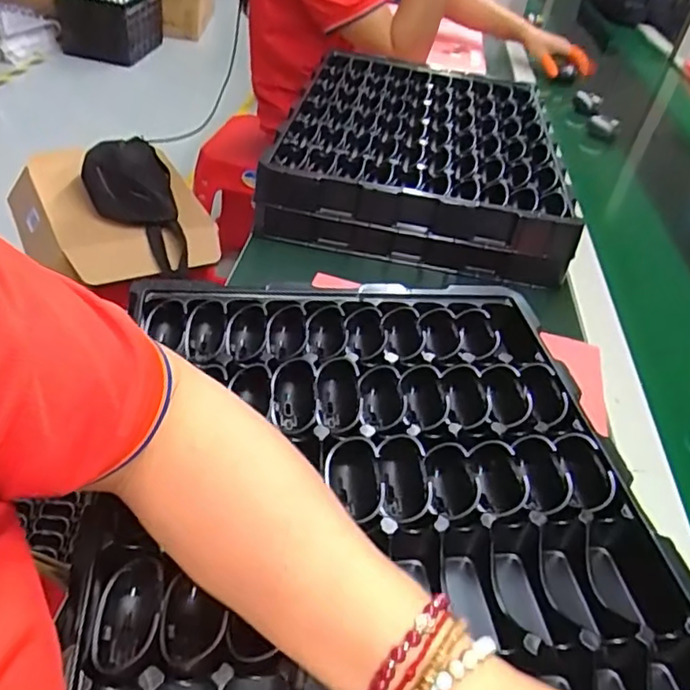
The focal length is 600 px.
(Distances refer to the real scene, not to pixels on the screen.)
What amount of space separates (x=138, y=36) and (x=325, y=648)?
2284 millimetres

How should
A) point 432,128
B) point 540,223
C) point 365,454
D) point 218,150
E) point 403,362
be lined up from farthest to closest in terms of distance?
point 218,150
point 432,128
point 540,223
point 403,362
point 365,454

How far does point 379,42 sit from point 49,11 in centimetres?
156.8

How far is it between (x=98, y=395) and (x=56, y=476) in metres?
0.040

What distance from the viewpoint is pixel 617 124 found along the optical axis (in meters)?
0.998

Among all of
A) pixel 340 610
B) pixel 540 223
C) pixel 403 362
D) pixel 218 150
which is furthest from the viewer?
pixel 218 150

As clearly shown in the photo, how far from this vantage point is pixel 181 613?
32.6cm

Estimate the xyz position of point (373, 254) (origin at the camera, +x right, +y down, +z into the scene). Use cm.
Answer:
(3.0, -9.5, 63.1)

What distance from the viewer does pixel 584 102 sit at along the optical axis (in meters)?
1.133

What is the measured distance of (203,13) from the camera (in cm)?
215.8

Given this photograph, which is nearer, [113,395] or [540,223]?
[113,395]

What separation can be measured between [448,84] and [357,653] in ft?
2.493

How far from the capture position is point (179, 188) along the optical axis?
3.549 ft

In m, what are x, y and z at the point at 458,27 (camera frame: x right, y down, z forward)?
(0.211, -0.587, 1.118)

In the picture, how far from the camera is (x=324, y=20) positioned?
0.927 metres

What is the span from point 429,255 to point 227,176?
77.7 centimetres

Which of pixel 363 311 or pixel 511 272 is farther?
pixel 511 272

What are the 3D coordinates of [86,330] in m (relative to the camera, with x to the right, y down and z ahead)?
(-0.107, -0.006, 0.250)

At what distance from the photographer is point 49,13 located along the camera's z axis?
2.085 meters

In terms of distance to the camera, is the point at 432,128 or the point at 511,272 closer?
the point at 511,272

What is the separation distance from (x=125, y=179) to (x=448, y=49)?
0.671m

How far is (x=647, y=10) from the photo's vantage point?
1.725 metres

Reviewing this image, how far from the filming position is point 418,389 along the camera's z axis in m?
0.460
